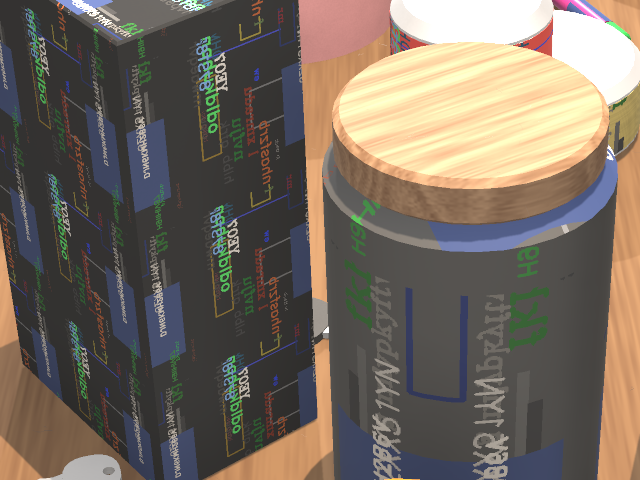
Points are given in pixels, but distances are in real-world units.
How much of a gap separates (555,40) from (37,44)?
290 mm

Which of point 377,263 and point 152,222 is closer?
point 377,263

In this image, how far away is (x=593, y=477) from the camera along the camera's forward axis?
586 millimetres

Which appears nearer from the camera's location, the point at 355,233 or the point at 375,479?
the point at 355,233

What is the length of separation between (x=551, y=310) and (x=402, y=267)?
44mm

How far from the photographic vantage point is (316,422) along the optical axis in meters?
0.644

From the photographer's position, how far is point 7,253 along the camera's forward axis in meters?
0.645

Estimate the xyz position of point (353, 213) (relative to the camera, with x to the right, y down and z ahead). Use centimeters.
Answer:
(0.9, -0.7, 51.9)

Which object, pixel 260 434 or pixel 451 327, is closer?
pixel 451 327

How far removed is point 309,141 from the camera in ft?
2.598

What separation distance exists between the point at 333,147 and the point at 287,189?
0.056m

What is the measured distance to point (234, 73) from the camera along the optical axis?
549mm

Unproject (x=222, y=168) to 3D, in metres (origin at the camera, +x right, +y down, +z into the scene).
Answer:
(-0.029, -0.021, 0.564)

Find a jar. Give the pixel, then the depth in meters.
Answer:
(468,266), 0.507 meters

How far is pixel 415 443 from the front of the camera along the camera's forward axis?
0.548 meters

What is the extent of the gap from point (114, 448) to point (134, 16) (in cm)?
17.0

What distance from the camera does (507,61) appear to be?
0.547 meters

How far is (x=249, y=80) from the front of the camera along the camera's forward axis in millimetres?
554
